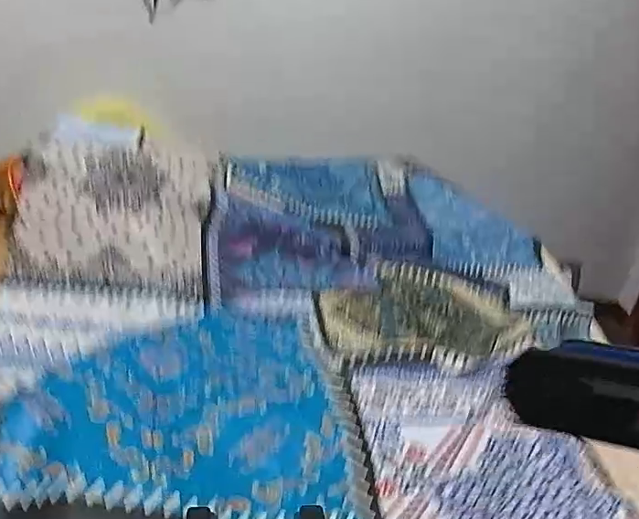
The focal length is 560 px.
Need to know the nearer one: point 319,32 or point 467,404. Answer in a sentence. The nearer one is point 467,404.
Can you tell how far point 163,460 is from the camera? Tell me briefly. Roughly 28.6 cm.
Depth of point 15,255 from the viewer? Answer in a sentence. The camera is 55.0 cm from point 15,255.
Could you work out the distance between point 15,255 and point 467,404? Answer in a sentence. The distance is about 47.9 cm.
